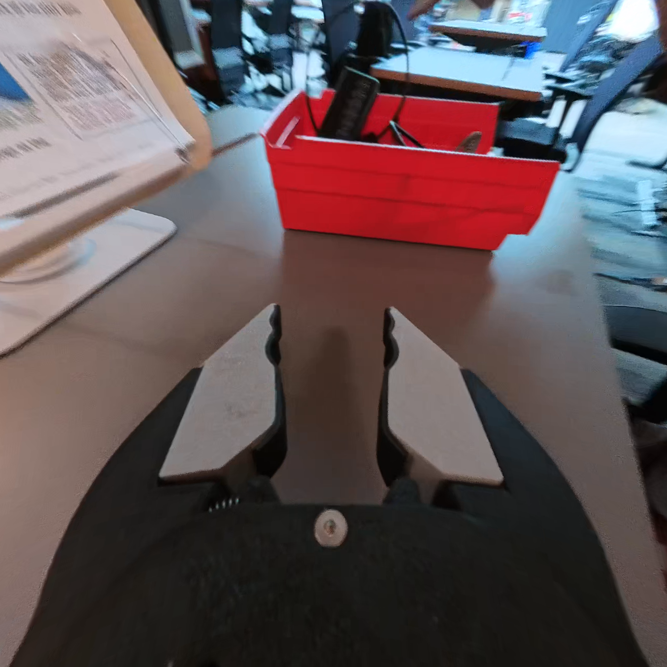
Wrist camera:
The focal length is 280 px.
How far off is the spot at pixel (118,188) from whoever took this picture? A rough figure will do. 21 cm
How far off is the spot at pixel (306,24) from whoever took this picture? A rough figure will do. 384 cm
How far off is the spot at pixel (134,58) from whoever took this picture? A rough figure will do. 24 cm
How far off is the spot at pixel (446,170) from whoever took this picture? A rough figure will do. 27 cm
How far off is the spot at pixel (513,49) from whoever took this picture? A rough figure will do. 196 cm
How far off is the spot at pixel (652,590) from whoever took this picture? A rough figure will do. 15 cm
